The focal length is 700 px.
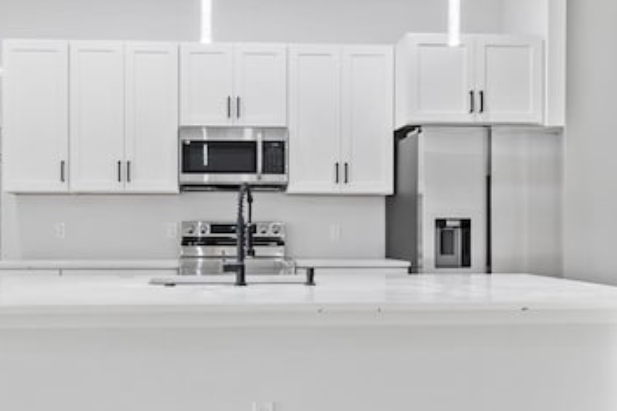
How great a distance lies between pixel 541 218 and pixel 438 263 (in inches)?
32.3

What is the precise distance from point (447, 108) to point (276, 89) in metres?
1.15

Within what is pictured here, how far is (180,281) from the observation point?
2794mm

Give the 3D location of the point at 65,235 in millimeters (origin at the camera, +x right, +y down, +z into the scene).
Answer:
(-1772, 221, 4939)

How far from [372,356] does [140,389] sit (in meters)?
0.80

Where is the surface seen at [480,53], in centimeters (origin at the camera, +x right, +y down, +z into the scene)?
(112, -100, 482)

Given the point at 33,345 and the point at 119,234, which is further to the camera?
the point at 119,234

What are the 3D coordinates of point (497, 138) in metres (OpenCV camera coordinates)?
(1.26, -0.45, 4.92)

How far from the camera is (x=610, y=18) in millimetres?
5356

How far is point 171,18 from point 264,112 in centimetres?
99

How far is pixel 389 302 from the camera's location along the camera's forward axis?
2.24 m

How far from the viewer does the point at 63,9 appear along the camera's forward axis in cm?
484

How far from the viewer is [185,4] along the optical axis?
5.00 metres

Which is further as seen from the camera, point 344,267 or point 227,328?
point 344,267

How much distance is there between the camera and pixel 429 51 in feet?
15.7

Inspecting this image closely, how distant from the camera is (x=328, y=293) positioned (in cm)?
240

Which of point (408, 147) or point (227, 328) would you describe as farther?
point (408, 147)

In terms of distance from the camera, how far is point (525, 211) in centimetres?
495

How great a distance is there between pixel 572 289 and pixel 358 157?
8.21 ft

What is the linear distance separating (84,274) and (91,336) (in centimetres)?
237

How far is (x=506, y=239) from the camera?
193 inches
